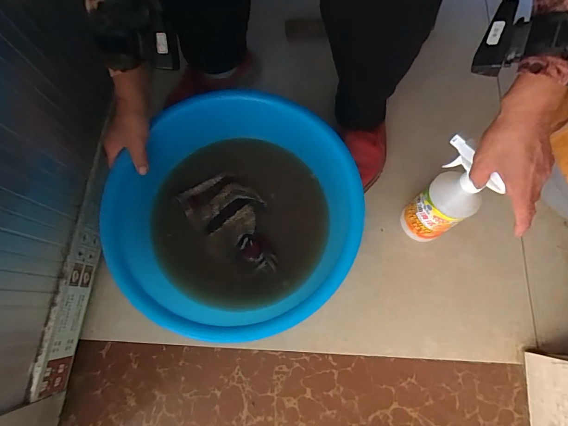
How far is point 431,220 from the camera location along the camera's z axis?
51.1 centimetres

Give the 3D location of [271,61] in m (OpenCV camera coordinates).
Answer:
(-0.028, -0.332, 0.736)

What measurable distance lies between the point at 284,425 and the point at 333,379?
103 millimetres

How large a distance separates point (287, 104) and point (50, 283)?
0.436 meters

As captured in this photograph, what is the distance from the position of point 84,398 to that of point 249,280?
320 millimetres

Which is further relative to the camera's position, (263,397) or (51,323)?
(263,397)

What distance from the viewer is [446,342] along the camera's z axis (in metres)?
0.552

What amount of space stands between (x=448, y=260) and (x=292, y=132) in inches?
13.91

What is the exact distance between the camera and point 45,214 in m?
0.444

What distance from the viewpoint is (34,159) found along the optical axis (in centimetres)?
42.9

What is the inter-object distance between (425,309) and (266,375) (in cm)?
28.6

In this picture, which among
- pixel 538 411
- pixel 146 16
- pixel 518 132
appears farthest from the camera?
pixel 538 411

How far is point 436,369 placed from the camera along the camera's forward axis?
1.776 feet

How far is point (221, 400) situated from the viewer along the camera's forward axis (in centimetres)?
53.1

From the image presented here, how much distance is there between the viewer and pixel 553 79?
320 mm

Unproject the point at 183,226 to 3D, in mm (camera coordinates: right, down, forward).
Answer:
(-168, 23, 563)

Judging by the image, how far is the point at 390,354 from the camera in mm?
548

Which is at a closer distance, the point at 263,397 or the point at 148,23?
the point at 148,23

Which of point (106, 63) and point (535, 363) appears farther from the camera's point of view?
point (535, 363)

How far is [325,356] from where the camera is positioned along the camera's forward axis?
1.791ft

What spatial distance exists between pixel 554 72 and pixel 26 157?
58.6 centimetres

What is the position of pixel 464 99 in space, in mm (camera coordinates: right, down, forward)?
(363, -228, 675)

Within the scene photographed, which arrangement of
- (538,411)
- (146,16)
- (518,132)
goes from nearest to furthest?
(518,132) → (146,16) → (538,411)
